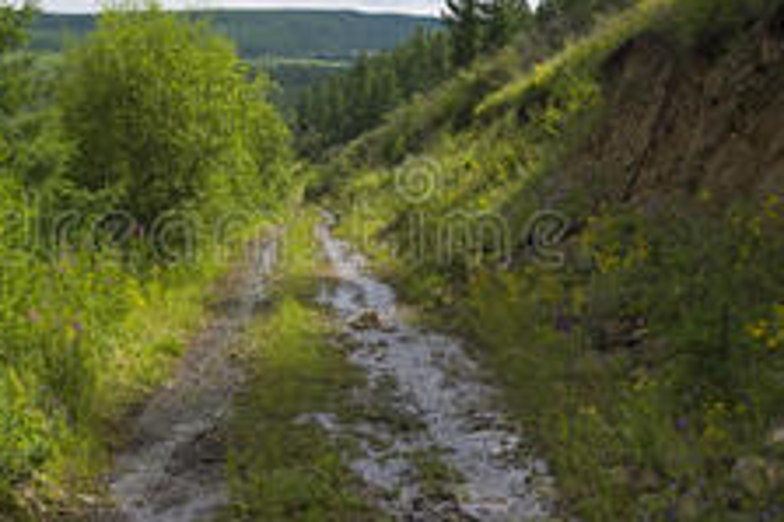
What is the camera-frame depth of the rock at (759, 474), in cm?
592.0
